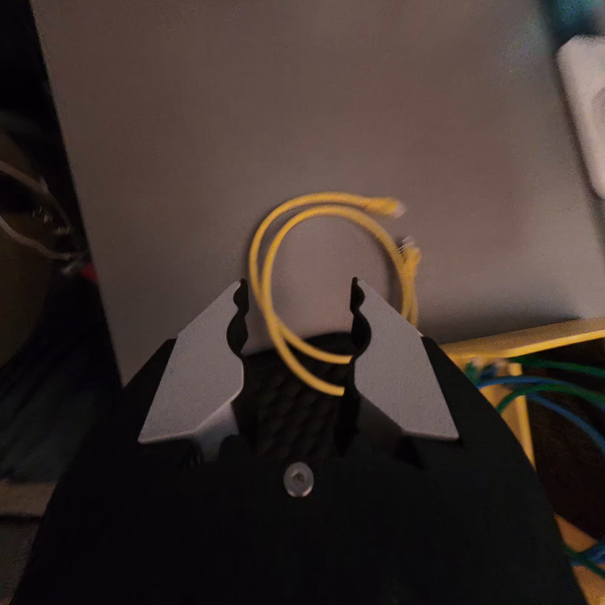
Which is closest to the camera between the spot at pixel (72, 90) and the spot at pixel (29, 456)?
the spot at pixel (72, 90)

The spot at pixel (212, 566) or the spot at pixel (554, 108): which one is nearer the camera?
the spot at pixel (212, 566)

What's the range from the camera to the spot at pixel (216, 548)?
1.6 inches

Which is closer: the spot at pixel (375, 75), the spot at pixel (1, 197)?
the spot at pixel (1, 197)

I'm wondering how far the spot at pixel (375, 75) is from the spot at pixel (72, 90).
10.8 inches

